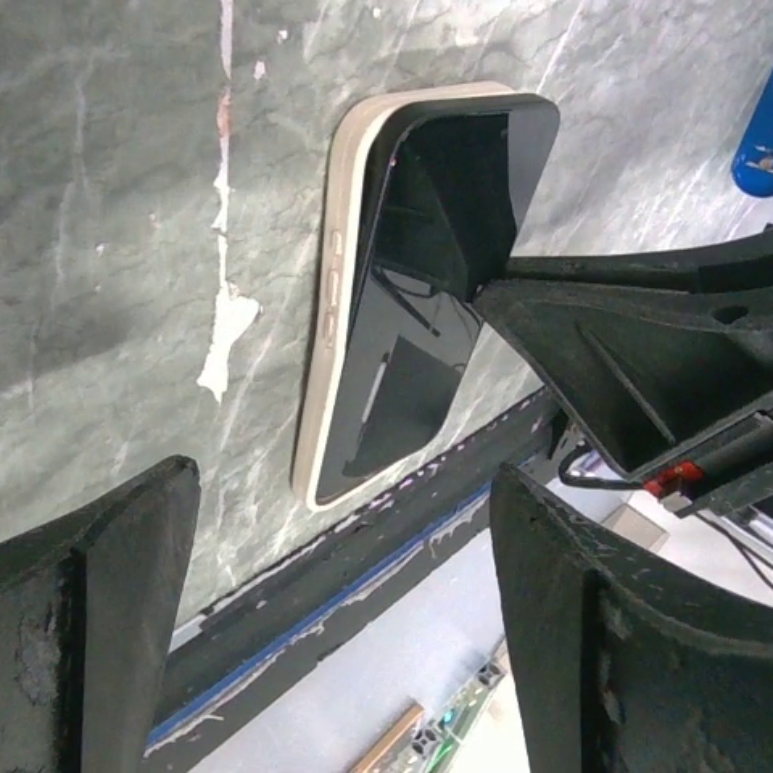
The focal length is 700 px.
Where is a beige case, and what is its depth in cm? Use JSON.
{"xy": [369, 113], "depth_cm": 17.5}
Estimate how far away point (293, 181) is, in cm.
17.8
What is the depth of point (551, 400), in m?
0.43
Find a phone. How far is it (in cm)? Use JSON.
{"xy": [440, 152], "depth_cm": 18.6}
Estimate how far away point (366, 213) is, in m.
0.18
